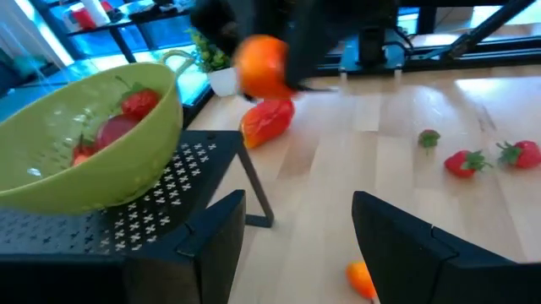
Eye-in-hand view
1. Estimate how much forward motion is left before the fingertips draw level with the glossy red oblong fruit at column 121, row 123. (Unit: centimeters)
Approximately 11.0 centimeters.
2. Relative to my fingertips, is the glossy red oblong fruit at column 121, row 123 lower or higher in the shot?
Higher.
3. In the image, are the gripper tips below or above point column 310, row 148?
Below.
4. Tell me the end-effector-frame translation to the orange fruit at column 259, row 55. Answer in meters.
Left: 0.016 meters; up: 0.056 meters; forward: 0.040 meters.
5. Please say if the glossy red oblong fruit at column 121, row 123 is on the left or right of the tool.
Left.
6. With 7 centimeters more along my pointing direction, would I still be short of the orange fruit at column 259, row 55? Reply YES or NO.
NO.
